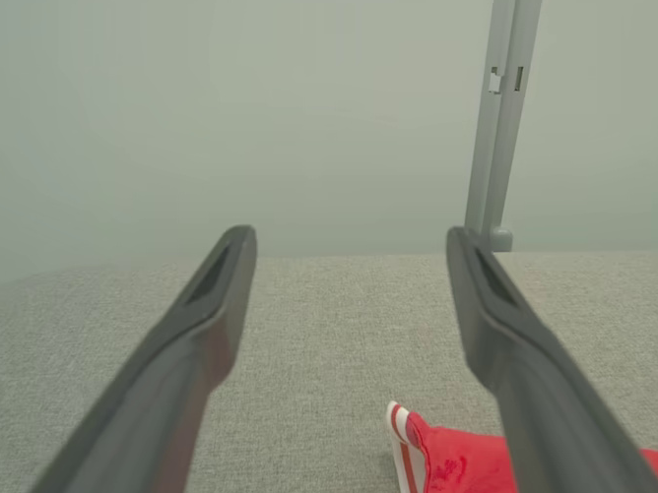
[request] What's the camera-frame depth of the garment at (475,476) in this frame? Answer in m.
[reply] 0.213 metres.
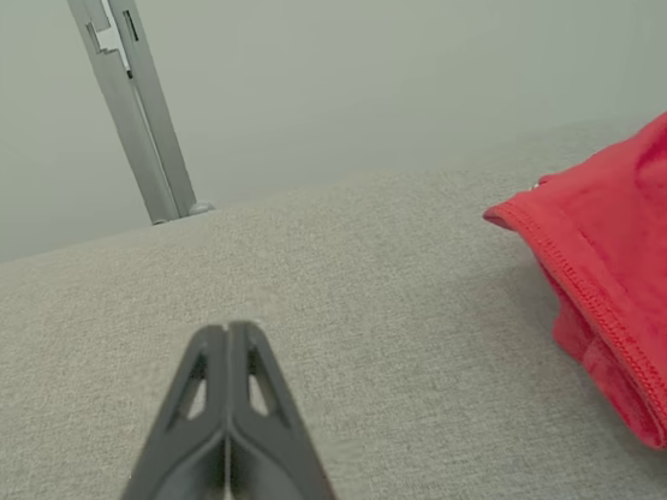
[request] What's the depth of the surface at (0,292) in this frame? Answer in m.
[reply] 0.434 metres.
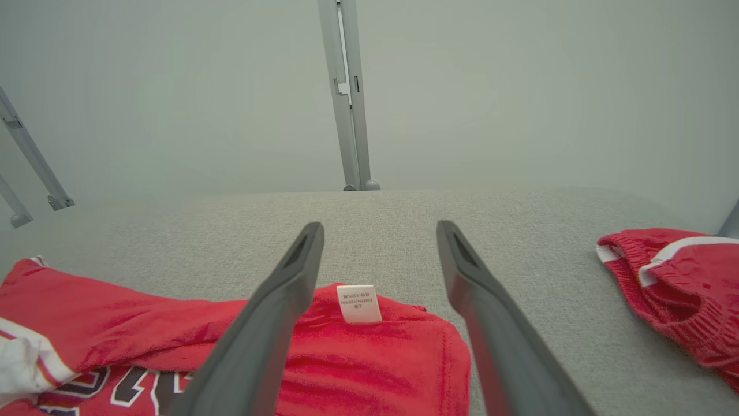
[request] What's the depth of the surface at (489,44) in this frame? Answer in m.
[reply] 0.584 metres.
